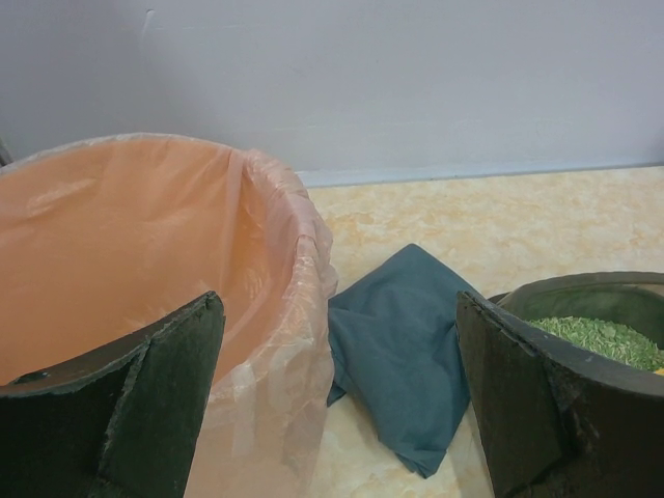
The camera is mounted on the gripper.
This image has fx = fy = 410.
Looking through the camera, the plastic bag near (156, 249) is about 353 millimeters away.
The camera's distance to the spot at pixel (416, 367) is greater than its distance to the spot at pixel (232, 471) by 238 millimeters.
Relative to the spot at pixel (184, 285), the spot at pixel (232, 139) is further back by 253 millimeters.
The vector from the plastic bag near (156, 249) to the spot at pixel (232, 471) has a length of 224 millimeters.
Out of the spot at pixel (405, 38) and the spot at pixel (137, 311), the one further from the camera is the spot at pixel (405, 38).
